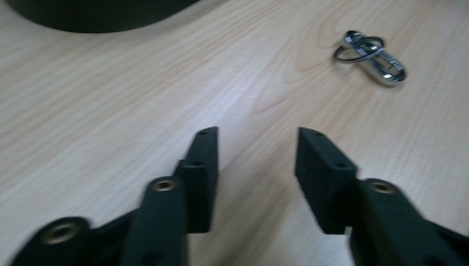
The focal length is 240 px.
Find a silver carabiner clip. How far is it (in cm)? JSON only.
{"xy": [385, 69], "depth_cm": 15.4}
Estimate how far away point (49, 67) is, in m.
0.14
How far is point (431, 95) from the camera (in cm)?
15.2
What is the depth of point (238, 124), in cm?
13.0
